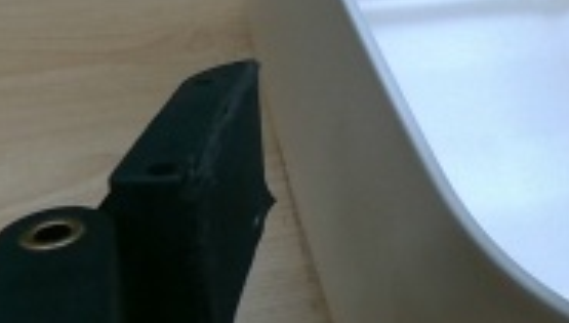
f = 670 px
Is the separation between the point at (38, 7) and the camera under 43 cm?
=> Yep.
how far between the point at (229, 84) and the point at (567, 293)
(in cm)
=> Roughly 18.2 cm.
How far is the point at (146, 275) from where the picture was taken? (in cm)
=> Roughly 8.2 cm.
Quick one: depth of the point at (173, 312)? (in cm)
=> Roughly 8.4 cm.
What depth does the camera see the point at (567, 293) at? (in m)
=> Roughly 0.232 m.
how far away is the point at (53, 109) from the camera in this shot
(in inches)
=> Roughly 11.1 in.
